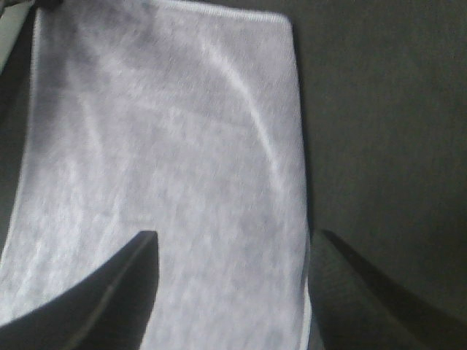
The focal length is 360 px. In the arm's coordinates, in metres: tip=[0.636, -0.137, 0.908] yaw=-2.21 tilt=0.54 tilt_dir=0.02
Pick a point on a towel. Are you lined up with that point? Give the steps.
Towel: at (160, 146)
Where the gripper would land: (304, 215)
Offset right in the picture: about -0.132 m
Offset up in the picture: about 0.059 m
Picture right, in the arm's axes = (cos(yaw), sin(yaw)) = (cos(-2.21), sin(-2.21)) = (-0.597, -0.803)
Picture up, in the arm's axes = (-sin(yaw), cos(yaw)) = (0.803, -0.597)
Move = offset right * picture right + offset up * picture up = -0.132 * (-0.597, -0.803) + 0.059 * (0.803, -0.597) = (0.126, 0.071) m
Target = tip + move = (0.636, -0.137) + (0.126, 0.071) = (0.762, -0.066) m
Distance to move = sqrt(0.126^2 + 0.071^2) = 0.145 m
Lined up (within 0.02 m)? 0.145 >= 0.02, so no
